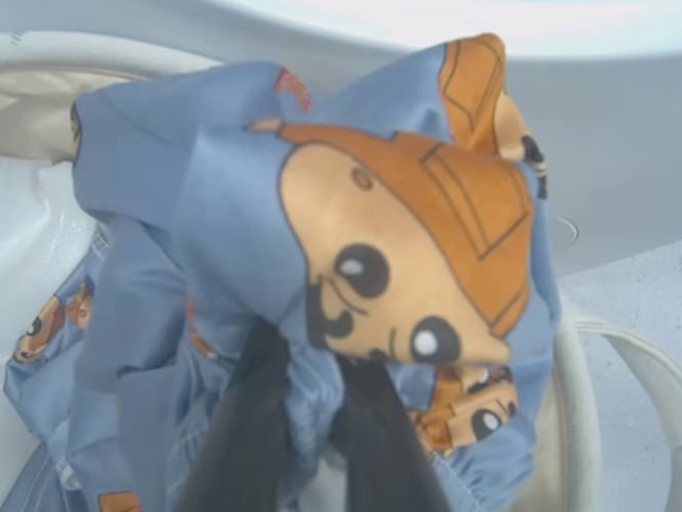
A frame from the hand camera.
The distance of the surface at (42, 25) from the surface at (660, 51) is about 239 millimeters.
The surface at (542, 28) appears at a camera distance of 191 millimeters.
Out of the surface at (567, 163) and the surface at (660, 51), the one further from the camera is the surface at (567, 163).
